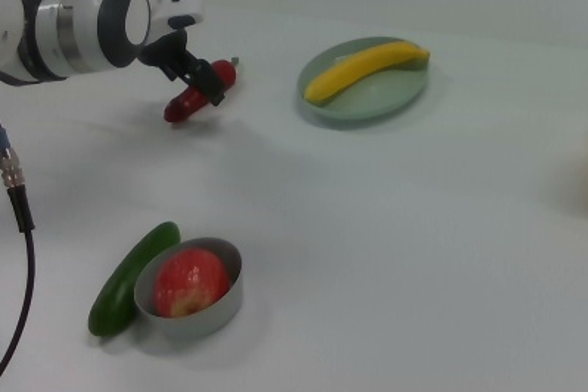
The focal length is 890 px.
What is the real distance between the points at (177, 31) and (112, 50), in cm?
18.1
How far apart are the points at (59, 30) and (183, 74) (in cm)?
25.1
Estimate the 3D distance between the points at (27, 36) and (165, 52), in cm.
20.6
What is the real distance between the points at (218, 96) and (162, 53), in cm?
12.2
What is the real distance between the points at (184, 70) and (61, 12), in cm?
23.7
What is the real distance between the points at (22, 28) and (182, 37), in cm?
37.5
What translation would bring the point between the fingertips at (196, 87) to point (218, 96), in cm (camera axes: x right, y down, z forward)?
4.2, 1.2, -4.1
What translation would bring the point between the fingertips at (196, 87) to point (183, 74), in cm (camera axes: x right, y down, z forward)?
0.2, -1.9, -8.1
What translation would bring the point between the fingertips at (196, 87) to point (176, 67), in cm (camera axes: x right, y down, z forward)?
-0.7, -3.0, -8.7
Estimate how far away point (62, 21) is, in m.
1.005
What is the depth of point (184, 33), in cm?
121.3
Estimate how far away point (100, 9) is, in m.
1.006
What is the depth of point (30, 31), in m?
1.010
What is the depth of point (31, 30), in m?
1.010
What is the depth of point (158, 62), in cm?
119.6
